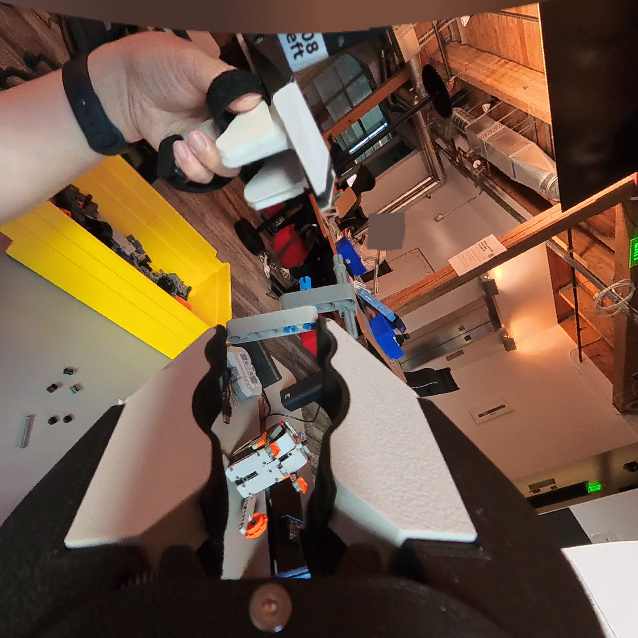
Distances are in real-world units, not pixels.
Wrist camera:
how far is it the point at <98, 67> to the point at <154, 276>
38.9 centimetres
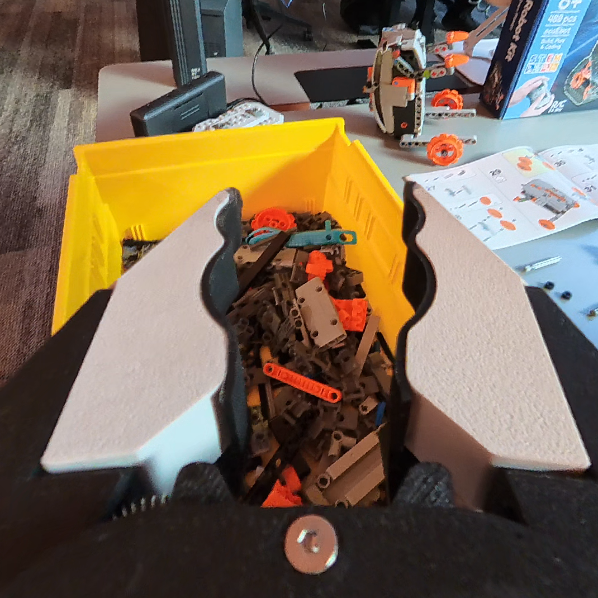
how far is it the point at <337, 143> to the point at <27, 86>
213.5 centimetres
